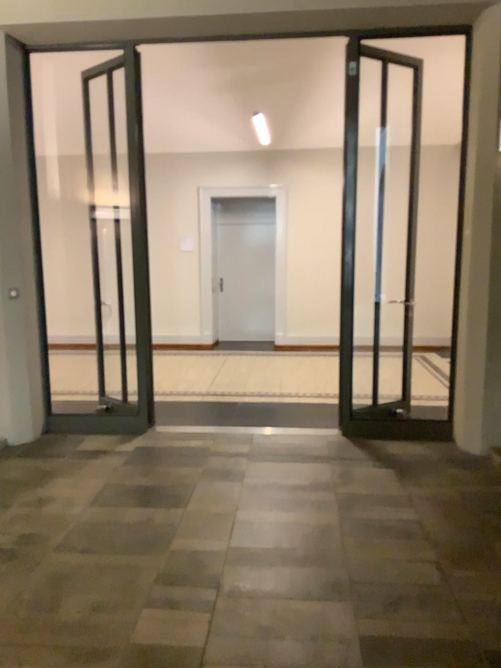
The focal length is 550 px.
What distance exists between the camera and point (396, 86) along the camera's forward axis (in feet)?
14.9

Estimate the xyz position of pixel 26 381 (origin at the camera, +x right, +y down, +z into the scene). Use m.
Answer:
(-1.78, 0.43, 4.38)

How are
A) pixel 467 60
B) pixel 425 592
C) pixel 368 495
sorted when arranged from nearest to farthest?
pixel 425 592 < pixel 368 495 < pixel 467 60

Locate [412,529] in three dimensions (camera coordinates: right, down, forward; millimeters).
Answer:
(894, 1114, 3012)

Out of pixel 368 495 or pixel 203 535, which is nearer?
pixel 203 535

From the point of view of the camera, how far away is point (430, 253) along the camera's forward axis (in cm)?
488

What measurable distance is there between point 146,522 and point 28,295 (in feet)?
7.10

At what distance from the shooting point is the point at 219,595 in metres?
2.46

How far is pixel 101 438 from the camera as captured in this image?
448 centimetres

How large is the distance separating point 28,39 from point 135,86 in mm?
803

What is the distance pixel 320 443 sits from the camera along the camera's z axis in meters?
4.34

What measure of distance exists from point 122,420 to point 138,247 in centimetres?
149

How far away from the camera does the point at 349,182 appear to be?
4355 millimetres

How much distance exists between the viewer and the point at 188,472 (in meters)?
3.81

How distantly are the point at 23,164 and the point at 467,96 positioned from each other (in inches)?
130

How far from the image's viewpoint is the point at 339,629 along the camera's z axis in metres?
2.23

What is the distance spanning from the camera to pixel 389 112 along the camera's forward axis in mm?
4582

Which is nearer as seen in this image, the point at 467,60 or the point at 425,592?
the point at 425,592

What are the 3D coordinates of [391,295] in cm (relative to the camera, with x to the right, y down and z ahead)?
(125, -28, 484)

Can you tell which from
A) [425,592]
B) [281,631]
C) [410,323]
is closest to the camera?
[281,631]

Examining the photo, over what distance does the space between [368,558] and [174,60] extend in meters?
3.93

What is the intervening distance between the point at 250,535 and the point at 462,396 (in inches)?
80.7

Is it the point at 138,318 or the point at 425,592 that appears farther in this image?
the point at 138,318
